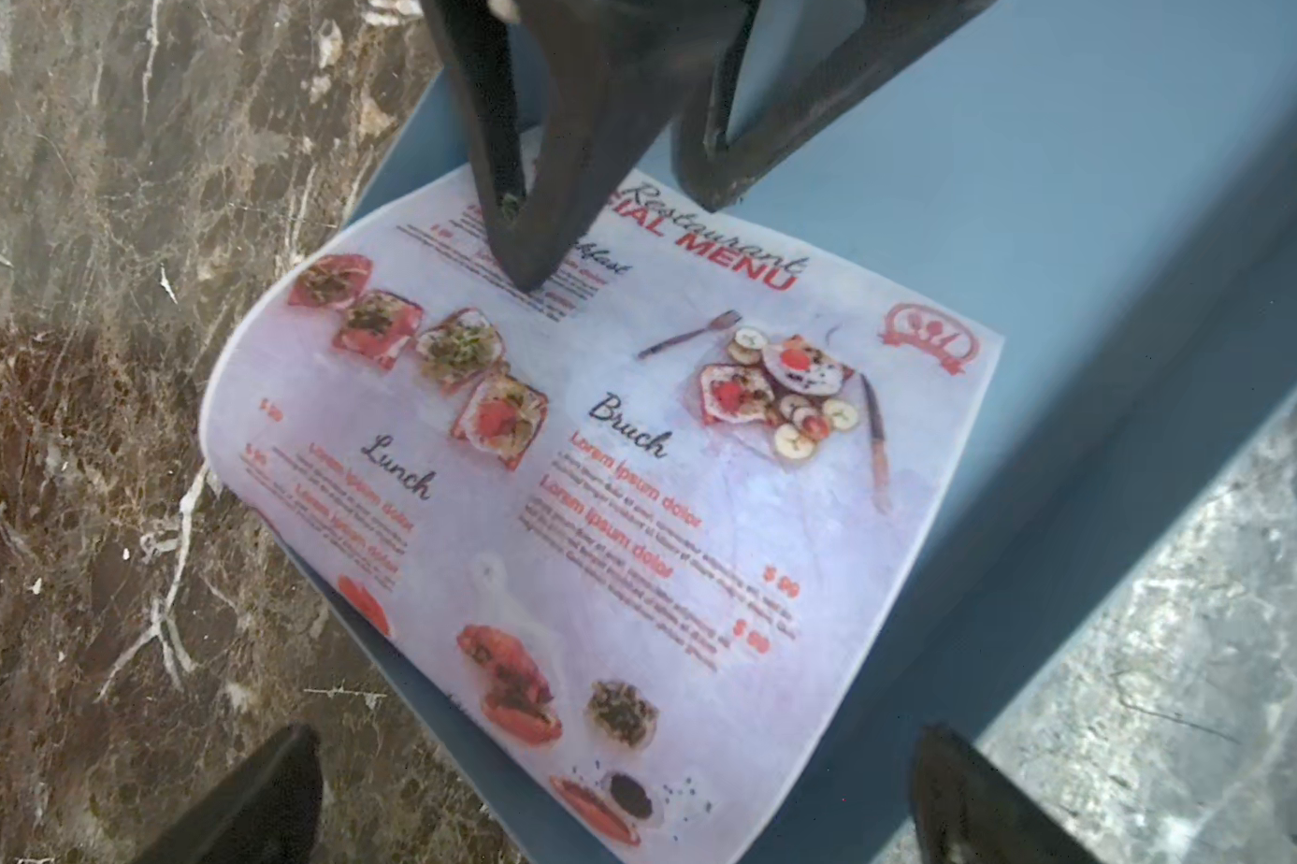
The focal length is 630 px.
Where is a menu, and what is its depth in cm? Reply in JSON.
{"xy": [608, 481], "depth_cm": 11.6}
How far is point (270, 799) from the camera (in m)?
0.080
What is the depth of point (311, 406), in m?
0.131
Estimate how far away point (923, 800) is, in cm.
9.3
